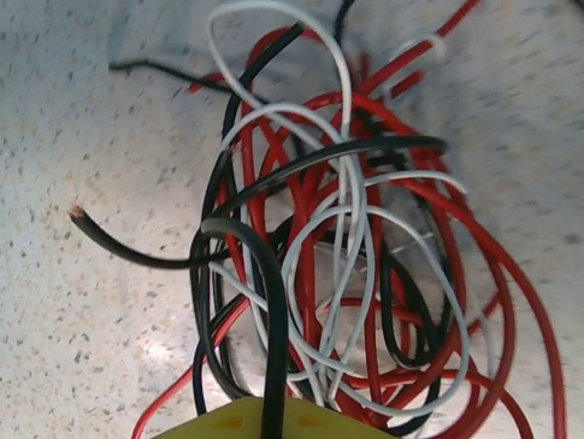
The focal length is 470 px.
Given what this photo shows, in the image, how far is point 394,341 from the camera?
0.157 meters

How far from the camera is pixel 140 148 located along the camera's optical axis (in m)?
0.192

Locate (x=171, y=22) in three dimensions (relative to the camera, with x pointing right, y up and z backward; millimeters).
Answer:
(-48, 78, -190)

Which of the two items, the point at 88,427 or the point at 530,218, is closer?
the point at 530,218

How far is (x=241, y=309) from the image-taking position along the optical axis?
0.173m

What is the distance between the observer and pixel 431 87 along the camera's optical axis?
16.8 cm

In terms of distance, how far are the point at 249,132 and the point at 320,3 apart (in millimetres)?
54

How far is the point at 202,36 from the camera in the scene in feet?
0.613

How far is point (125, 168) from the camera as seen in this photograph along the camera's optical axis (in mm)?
194

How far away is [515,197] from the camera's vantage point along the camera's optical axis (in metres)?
0.161

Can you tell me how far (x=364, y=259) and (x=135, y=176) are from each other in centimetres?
9.9

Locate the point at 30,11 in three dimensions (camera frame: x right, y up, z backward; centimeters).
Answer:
(-11.5, 9.1, -20.5)

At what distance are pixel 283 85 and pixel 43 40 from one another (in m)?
0.111

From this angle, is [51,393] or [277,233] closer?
[277,233]

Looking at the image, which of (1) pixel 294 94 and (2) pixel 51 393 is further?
(2) pixel 51 393

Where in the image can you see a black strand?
(270, 316)

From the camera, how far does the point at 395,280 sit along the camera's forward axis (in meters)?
0.161

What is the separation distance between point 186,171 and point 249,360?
0.257 ft
